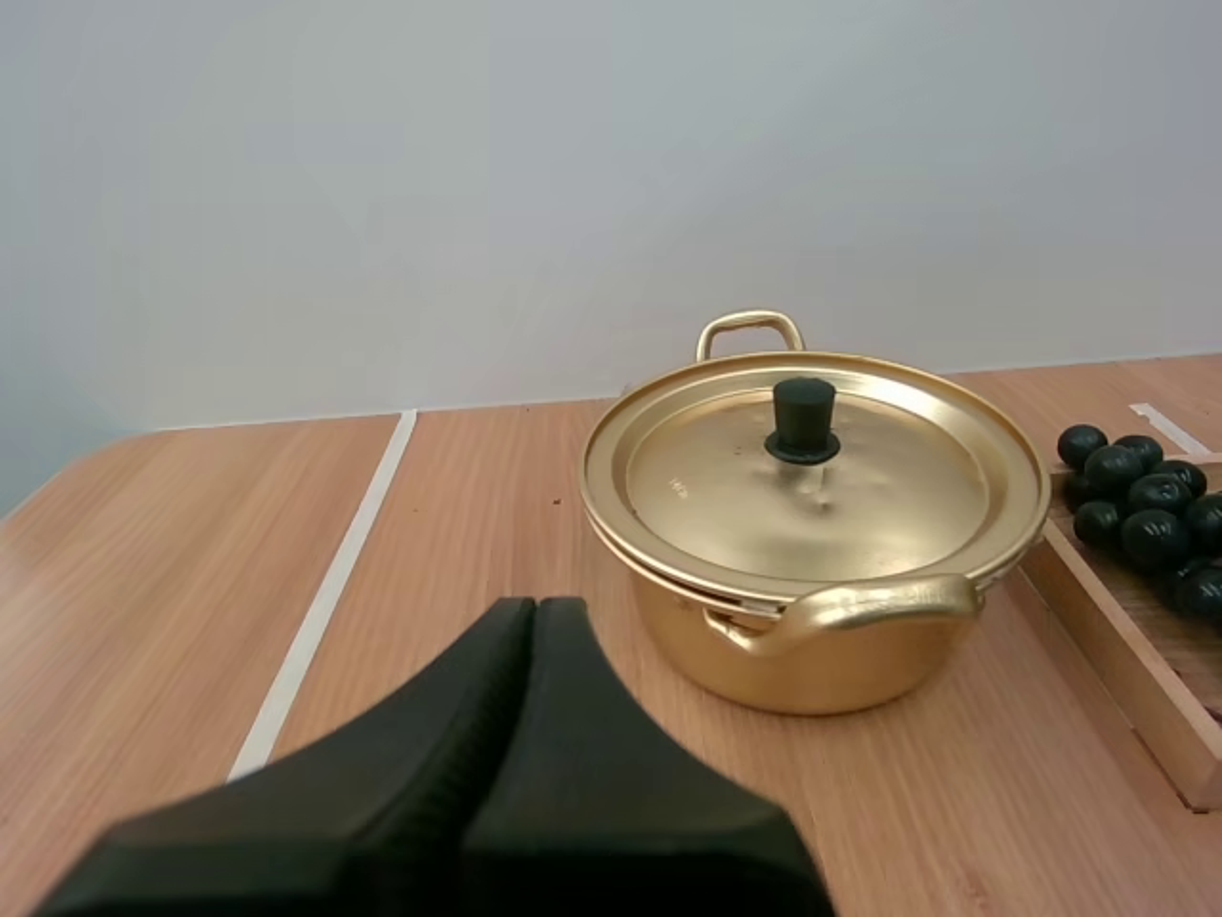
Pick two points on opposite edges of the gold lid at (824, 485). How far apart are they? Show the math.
Actual size ≈ 16.4 cm
Opposite edges: (616, 403), (1014, 560)
Apparent size = √((1014 - 616)² + (560 - 403)²) = 428 px
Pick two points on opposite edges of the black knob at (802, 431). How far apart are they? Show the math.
Actual size ≈ 3.1 cm
Opposite edges: (802, 377), (802, 463)
Apparent size = 463 - 377 = 86 px
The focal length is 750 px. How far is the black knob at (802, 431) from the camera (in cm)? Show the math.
Distance = focal length · actual size / apparent size = 750 · 3.1 / 86 = 27.0 cm
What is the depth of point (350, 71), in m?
0.390
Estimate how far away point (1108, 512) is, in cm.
29.8
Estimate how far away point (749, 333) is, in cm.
47.6
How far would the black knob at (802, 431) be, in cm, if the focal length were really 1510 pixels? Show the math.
Distance = focal length · actual size / apparent size = 1510 · 3.1 / 86 = 54.4 cm
